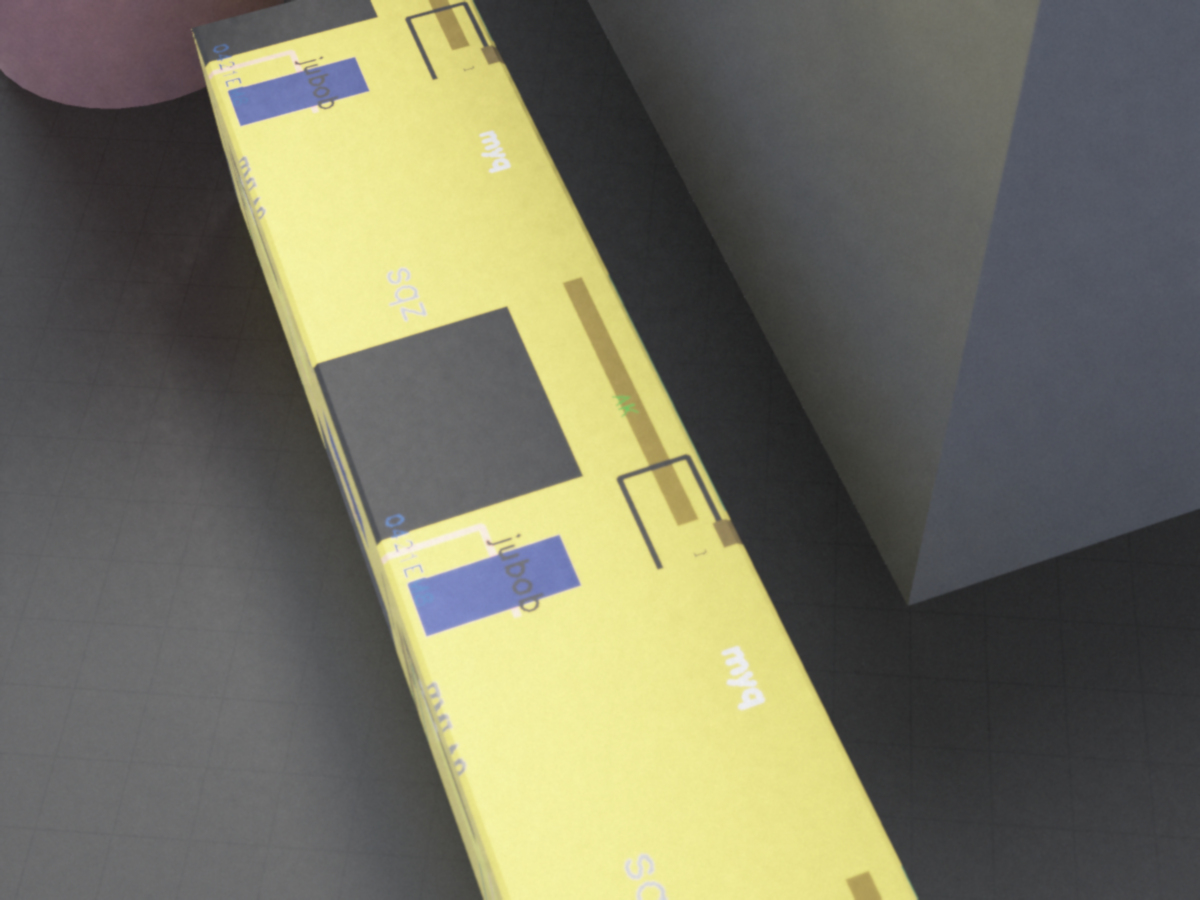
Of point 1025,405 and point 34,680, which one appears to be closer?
point 1025,405

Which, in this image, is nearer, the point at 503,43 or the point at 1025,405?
the point at 1025,405

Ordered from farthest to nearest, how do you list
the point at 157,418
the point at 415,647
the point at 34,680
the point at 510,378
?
the point at 157,418 > the point at 34,680 > the point at 510,378 > the point at 415,647

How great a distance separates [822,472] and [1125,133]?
0.098 m

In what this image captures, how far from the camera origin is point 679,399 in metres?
0.298

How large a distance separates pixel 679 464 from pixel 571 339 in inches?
1.01

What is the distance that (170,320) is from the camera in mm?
311

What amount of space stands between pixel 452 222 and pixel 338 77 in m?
0.036

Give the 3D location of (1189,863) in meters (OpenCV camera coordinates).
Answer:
(0.080, 0.056, 0.251)

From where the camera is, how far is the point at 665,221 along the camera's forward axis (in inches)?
12.62

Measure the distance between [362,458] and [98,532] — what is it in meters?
0.063

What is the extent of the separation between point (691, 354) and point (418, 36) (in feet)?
0.220

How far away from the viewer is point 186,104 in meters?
0.340

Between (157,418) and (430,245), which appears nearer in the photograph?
(430,245)

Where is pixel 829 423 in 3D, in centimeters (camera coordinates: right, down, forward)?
(3.5, -0.4, 28.6)

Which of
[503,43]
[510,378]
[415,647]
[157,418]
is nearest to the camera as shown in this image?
[415,647]

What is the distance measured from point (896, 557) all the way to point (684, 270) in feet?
0.223

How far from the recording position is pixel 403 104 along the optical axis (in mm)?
282

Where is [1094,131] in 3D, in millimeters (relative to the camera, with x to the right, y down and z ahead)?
(53, -34, 200)

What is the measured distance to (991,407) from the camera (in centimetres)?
23.8

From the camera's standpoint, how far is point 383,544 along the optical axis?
9.32 inches

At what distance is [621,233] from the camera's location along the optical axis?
12.57 inches

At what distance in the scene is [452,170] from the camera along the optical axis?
10.80 inches
